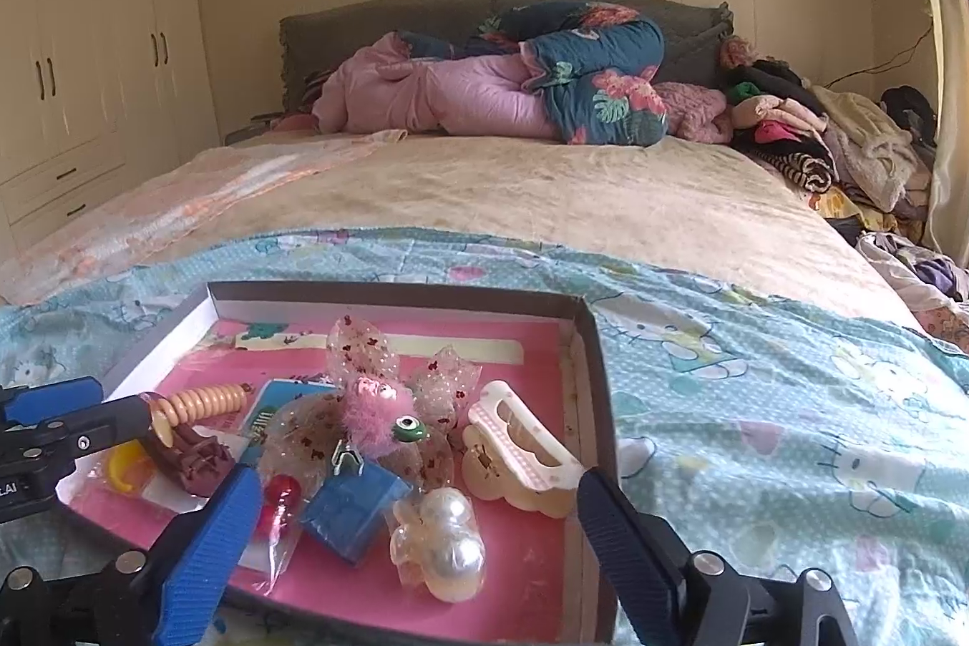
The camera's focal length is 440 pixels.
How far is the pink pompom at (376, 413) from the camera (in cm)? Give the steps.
True size ~ 3.3 cm
Edge pixels: (371, 456), (381, 379)
Apparent size = sqrt((381 - 371)**2 + (456 - 379)**2) = 78 px
Depth = focal length * true size / apparent size = 440 * 3.3 / 78 = 18.6 cm
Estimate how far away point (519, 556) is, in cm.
17.5
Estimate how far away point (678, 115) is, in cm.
111.9
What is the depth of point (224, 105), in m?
2.325
